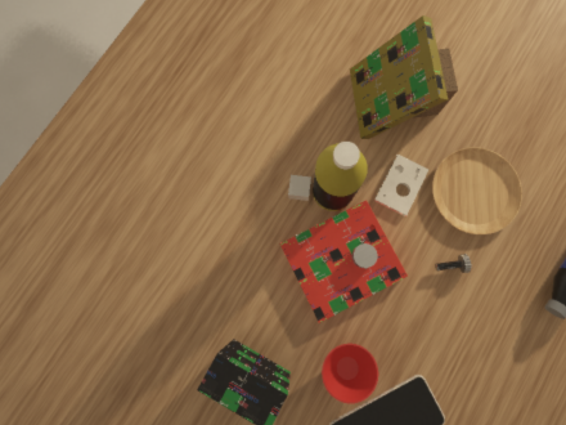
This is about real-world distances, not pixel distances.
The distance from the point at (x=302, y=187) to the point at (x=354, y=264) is 14 cm.
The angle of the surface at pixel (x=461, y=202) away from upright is 90 deg.
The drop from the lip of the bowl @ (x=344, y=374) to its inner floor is 4 cm.
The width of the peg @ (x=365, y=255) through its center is 4 cm.
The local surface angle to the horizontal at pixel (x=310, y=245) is 0 deg.
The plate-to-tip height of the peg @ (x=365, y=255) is 2 cm.
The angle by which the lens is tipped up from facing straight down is 9 deg.
